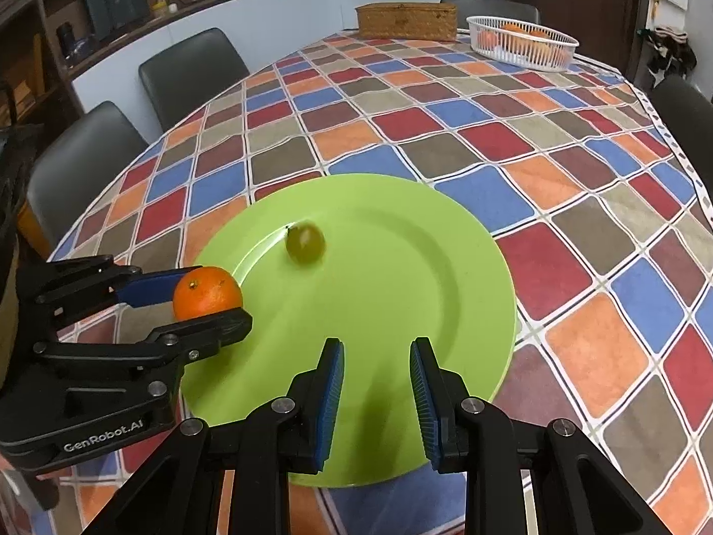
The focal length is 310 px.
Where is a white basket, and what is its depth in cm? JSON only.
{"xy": [538, 53], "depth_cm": 46.7}
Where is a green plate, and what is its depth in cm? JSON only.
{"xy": [410, 264], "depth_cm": 20.9}
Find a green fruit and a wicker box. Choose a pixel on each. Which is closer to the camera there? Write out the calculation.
Green fruit: at (303, 237), depth ≈ 19.5 cm
Wicker box: at (429, 21), depth ≈ 59.4 cm
Compare the depths: 19.5 < 59.4
Closer: green fruit
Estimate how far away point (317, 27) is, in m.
1.32
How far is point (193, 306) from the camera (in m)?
0.14
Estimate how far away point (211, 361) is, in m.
0.17
